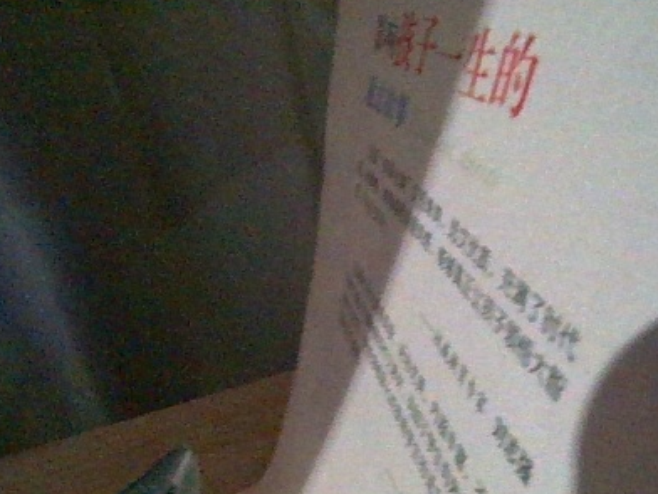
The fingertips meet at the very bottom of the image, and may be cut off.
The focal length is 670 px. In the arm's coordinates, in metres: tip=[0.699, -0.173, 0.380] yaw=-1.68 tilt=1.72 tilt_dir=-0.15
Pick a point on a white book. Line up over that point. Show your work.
White book: pixel (569, 257)
Where the gripper would land: (425, 475)
Gap right in the image ≈ 0.019 m
Gap up in the image ≈ -0.018 m (measured parallel to the ground, though from here the point appears above the landing spot)
Image right, in the arm's axes = (cos(yaw), sin(yaw)) = (cos(-1.68), sin(-1.68)) = (-0.109, -0.994)
Image up, in the arm's axes = (-sin(yaw), cos(yaw)) = (0.994, -0.109)
Move = gap right * image right + gap up * image up = 0.019 * (-0.109, -0.994) + (-0.018) * (0.994, -0.109) = (-0.020, -0.017) m
Target = tip + move = (0.699, -0.173) + (-0.020, -0.017) = (0.679, -0.190) m
Distance to move = sqrt((-0.020)^2 + (-0.017)^2) = 0.026 m
Lined up already (within 0.02 m)? 0.026 >= 0.02, so no
